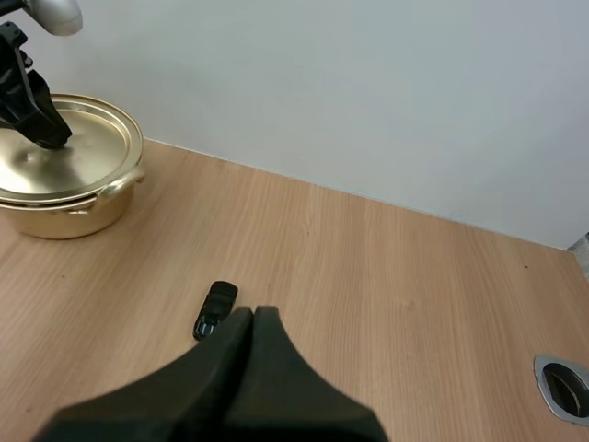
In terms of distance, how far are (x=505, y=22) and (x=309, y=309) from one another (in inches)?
13.36

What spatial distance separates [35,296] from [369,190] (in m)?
0.405

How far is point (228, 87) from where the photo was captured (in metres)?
0.428

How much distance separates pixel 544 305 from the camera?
0.450 metres

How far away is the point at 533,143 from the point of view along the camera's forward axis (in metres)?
0.416

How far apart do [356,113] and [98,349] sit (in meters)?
0.364

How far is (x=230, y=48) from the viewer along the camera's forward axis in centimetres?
39.3

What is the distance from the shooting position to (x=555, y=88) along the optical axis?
370mm

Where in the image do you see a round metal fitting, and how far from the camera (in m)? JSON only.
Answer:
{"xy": [563, 387], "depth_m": 0.377}

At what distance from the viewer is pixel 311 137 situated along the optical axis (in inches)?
18.08

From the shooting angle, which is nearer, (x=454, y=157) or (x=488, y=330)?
(x=488, y=330)

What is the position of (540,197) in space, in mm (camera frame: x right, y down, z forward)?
(324, -36, 470)

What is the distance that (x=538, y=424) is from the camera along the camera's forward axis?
34.6 centimetres

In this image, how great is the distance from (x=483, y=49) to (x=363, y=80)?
0.400 feet

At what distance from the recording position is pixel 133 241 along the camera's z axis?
38.7 cm

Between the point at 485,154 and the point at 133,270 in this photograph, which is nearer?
the point at 133,270

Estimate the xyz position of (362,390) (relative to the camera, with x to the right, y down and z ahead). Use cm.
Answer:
(6.1, 15.6, 33.3)

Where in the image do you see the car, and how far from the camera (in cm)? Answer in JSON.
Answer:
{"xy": [215, 309], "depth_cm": 33.5}

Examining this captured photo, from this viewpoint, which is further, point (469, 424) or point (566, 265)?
point (566, 265)
